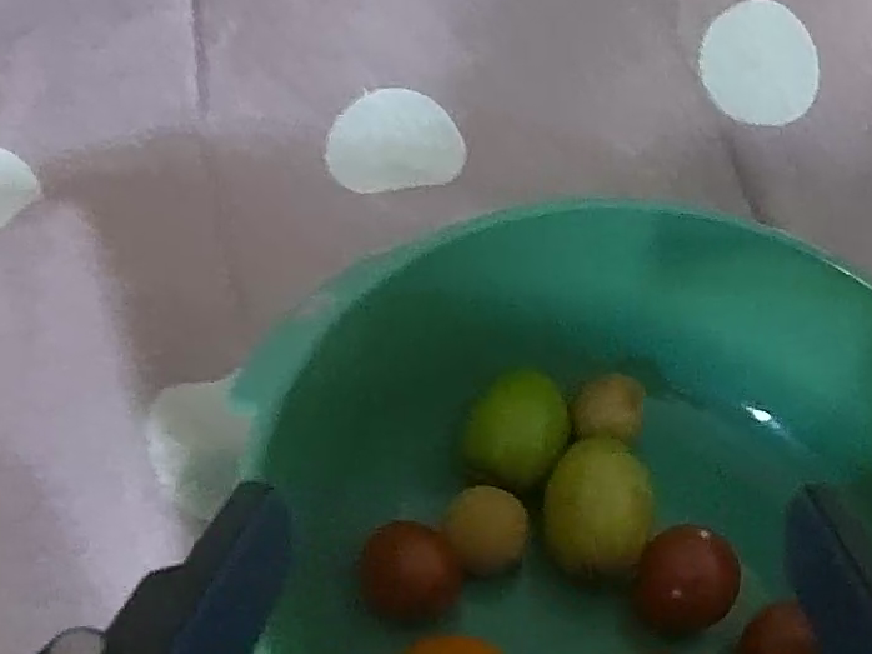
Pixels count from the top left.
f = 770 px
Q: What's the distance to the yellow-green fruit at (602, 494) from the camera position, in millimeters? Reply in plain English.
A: From the lens, the yellow-green fruit at (602, 494) is about 213 millimeters away.
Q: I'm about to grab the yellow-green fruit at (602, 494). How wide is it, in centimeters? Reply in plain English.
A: The real-world width of the yellow-green fruit at (602, 494) is close to 3.2 centimeters.
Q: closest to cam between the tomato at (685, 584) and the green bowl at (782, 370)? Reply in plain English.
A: Of the two, the tomato at (685, 584) and the green bowl at (782, 370), the one nearest the camera is the tomato.
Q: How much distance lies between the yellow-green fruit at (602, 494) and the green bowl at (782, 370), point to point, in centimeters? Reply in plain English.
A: A string stretched from the yellow-green fruit at (602, 494) to the green bowl at (782, 370) would measure 8.0 centimeters.
